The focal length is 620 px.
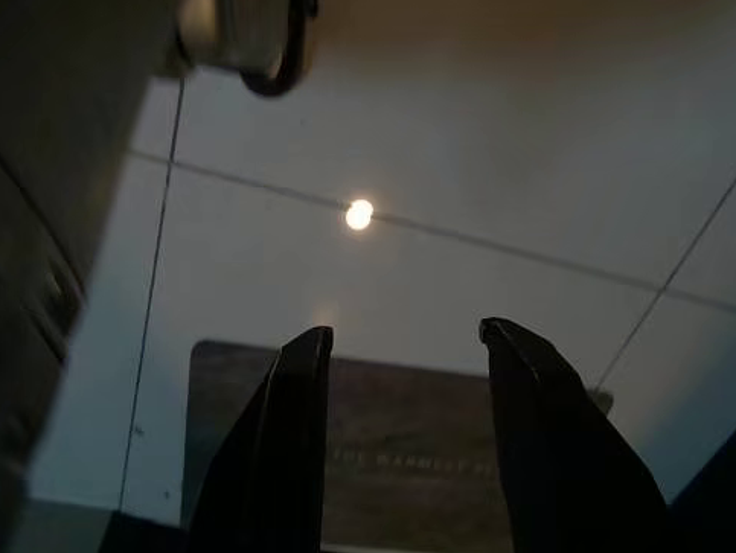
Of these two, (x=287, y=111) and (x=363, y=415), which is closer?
(x=287, y=111)

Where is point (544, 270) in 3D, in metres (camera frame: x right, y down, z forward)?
(0.194, -0.008, 0.680)

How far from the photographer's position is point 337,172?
1.988ft

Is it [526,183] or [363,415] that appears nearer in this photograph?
[526,183]

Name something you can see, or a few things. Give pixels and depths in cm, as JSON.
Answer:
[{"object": "floor", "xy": [483, 246], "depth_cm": 66.1}]

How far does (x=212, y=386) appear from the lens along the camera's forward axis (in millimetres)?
769

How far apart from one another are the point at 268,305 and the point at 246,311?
2.8 cm

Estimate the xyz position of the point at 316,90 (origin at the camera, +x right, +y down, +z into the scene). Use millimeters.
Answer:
(-47, -170, 556)

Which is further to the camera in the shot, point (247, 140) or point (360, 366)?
point (360, 366)

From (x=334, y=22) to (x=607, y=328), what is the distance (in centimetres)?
46.5

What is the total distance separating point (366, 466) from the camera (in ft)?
2.791

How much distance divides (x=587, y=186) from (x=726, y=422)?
43.7 centimetres

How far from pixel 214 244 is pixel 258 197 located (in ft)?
0.251

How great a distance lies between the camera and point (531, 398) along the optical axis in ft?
0.289

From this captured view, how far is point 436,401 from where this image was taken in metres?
0.788

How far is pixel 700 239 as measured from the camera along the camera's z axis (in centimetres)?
66.5

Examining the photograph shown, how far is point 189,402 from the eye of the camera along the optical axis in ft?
2.578

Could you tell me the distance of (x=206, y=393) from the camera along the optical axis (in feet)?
2.544
